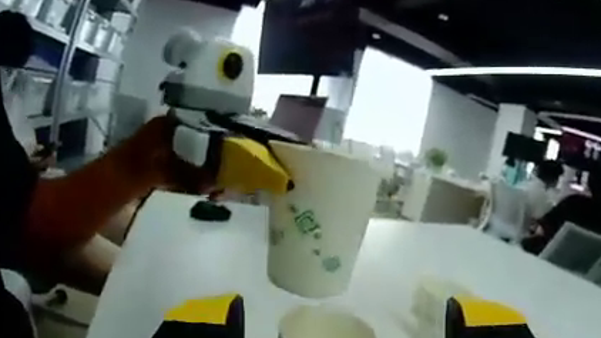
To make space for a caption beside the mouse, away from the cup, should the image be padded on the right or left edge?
left
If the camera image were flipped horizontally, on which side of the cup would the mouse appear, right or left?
right
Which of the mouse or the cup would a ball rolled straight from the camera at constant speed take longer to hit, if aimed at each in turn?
the mouse
